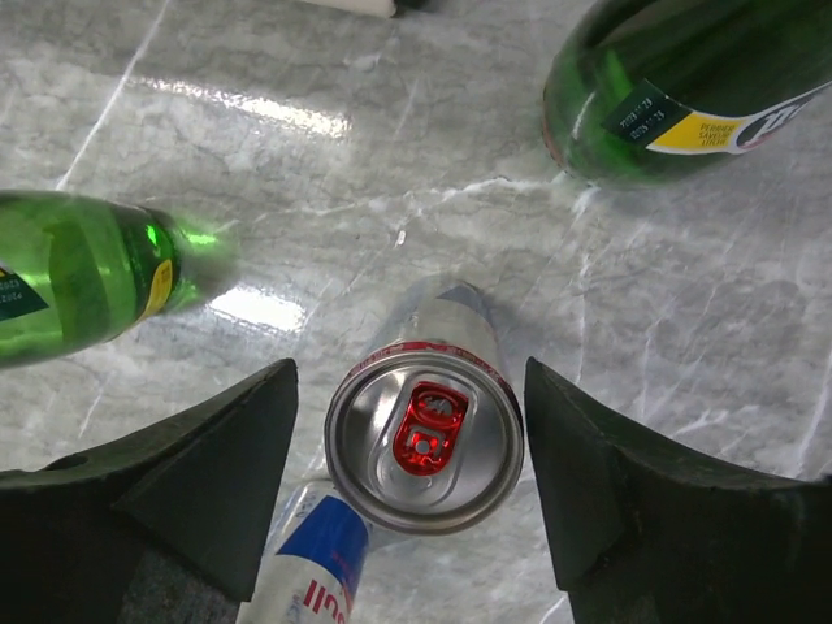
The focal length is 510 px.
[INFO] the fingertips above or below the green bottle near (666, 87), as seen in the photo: below
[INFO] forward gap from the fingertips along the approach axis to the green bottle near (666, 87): 3.9cm
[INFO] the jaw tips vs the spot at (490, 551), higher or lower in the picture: higher
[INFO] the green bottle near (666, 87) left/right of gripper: right
